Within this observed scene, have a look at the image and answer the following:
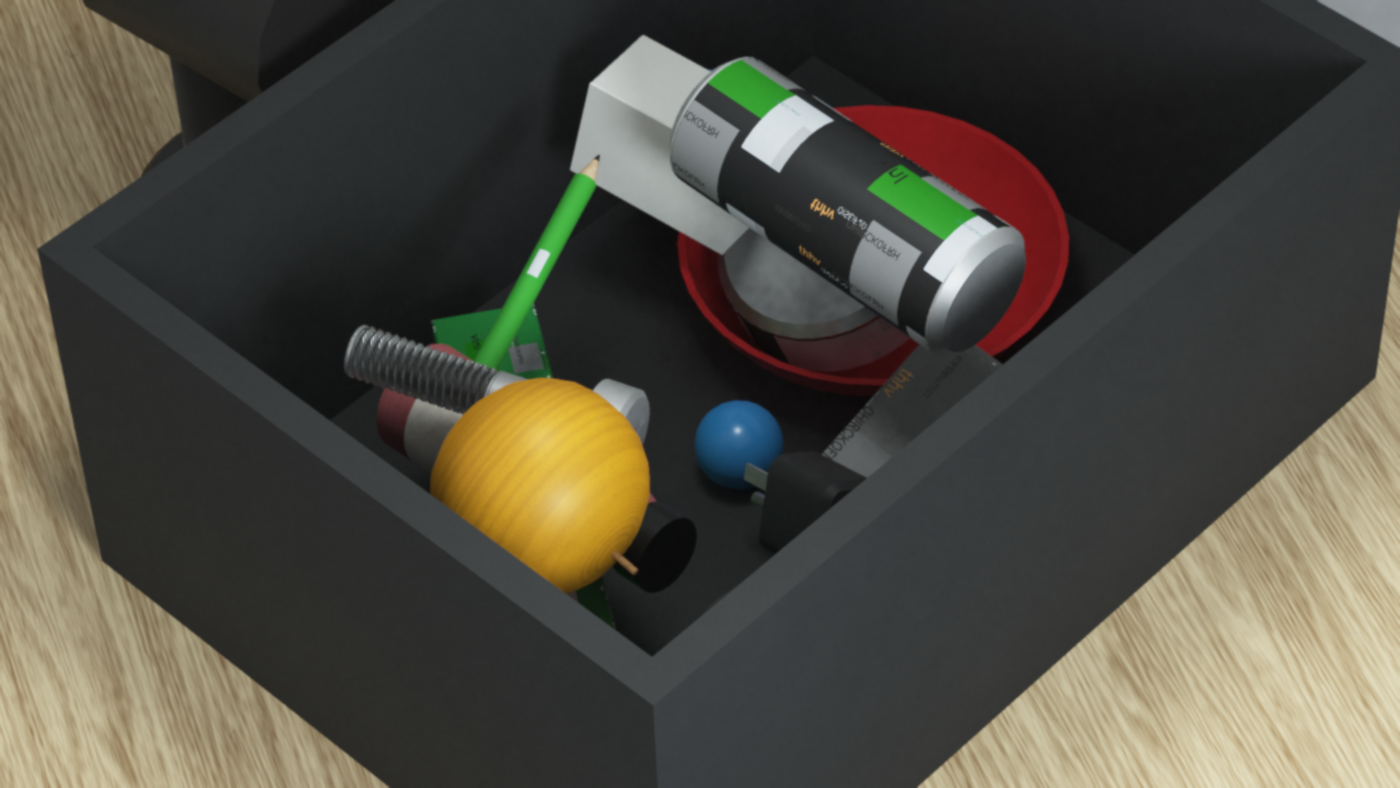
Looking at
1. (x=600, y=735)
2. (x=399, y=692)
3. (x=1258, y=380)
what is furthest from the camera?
(x=1258, y=380)

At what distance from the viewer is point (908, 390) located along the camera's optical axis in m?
1.547

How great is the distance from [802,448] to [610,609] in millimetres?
143

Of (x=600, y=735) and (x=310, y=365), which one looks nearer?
(x=600, y=735)

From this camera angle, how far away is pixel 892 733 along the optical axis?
1.439m

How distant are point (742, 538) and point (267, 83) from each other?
24.8 centimetres

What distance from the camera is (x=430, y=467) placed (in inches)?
58.94

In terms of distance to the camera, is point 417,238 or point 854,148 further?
point 417,238

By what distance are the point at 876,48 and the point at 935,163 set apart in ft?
0.226

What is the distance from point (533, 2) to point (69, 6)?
0.981 feet

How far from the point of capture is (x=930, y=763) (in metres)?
1.477

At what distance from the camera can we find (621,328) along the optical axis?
163.2cm

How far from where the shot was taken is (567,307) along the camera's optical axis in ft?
5.382

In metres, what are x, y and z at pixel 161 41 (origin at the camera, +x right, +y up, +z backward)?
(-0.202, 0.133, -1.541)

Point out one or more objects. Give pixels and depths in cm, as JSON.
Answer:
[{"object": "ball", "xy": [737, 442], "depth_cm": 154.9}, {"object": "pen", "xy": [538, 267], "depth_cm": 150.2}]

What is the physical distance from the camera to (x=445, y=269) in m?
1.609

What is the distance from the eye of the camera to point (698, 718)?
132.0cm

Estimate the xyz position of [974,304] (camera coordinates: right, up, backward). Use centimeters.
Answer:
(9.8, 3.2, -145.7)
